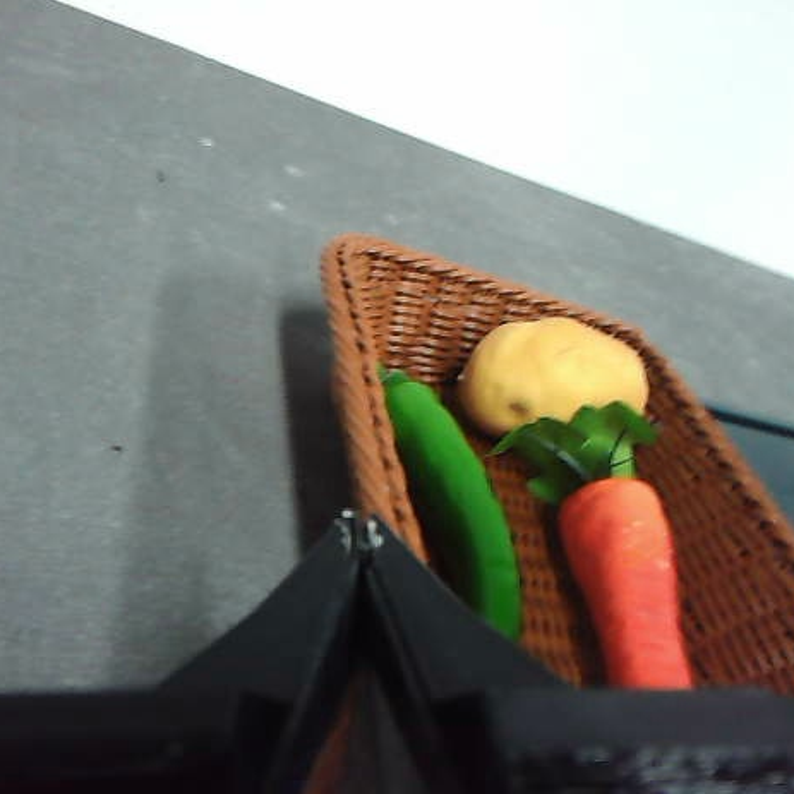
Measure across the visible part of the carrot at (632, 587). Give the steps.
Physical span ≈ 3.5 cm
Edge pixels: (585, 601), (675, 575)
Span in pixels = √((675 - 585)² + (601 - 575)²) = 94 px
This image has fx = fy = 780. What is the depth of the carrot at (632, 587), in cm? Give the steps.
Distance from the camera = focal length × physical span / span in pixels = 780 × 3.5 / 94 = 29.0 cm
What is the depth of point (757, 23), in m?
0.750
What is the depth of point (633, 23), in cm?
73.7
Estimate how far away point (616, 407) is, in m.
0.347
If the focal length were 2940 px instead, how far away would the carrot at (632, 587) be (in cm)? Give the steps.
Distance from the camera = focal length × physical span / span in pixels = 2940 × 3.5 / 94 = 109.5 cm
